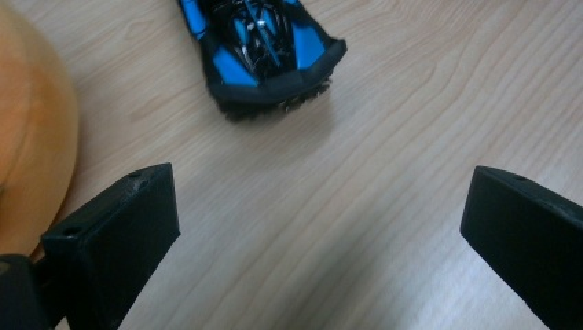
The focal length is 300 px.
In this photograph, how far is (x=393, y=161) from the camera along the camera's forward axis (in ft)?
0.498

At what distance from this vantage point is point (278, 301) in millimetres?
129

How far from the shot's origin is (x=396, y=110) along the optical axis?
0.536 ft

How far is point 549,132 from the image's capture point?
6.13 inches

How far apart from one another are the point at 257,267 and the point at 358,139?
0.266 ft

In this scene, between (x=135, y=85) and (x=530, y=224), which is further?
(x=135, y=85)

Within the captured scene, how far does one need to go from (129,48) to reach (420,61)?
179 mm

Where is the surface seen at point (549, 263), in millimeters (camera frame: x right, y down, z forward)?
(57, 22, 65)

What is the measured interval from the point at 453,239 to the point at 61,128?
0.575ft

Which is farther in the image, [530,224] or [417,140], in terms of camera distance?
[417,140]

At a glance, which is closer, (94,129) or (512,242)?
(512,242)

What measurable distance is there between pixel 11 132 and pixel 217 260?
0.090 m

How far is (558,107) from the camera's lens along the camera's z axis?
16.1 centimetres

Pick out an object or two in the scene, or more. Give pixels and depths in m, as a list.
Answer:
- orange plush toy (32, 138): 0.108 m

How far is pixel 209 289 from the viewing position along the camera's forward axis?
131 mm

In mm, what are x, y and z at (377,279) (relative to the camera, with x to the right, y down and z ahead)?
(38, 50, 131)

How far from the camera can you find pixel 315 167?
15.2 cm

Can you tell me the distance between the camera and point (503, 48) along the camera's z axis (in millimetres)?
178
